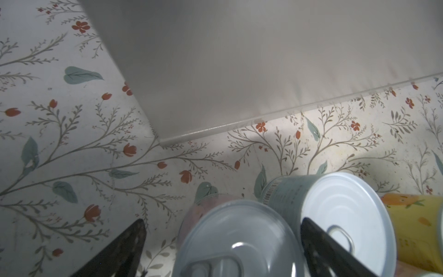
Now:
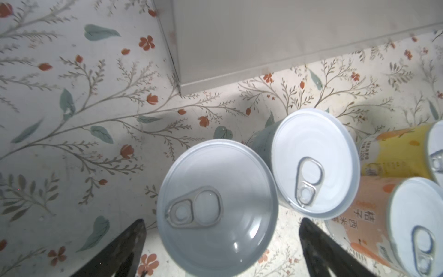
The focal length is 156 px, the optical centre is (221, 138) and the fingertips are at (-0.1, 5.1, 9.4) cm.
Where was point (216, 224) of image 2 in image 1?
out of view
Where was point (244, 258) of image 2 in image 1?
out of view
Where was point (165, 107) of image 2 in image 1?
[143, 160]
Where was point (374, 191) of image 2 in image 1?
out of view
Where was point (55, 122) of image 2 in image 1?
[11, 177]
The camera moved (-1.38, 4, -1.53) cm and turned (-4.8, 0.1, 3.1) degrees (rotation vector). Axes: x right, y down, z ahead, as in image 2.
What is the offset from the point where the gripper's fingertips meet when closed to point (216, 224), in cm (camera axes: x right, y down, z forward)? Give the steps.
Same point in image 1: out of view, so can't triangulate
Depth by eye ≈ 9.3 cm
Right of the camera ≈ -0.3 cm
Down from the camera ≈ 4.8 cm
Offset = (right, down, depth) − fingertips = (-0.3, 4.8, 9.3) − (-0.1, 5.1, 9.4) = (-0.2, -0.3, -0.1) cm
Between the fingers? yes
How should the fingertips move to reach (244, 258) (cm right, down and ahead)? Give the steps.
Same point in image 1: out of view, so can't triangulate
Depth by eye ≈ 9.3 cm
Right of the camera ≈ 1.4 cm
Down from the camera ≈ 6.7 cm
Offset = (right, down, depth) − fingertips = (1.4, 6.7, 9.3) − (-0.1, 5.1, 9.4) = (1.5, 1.6, -0.1) cm
Between the fingers? maybe
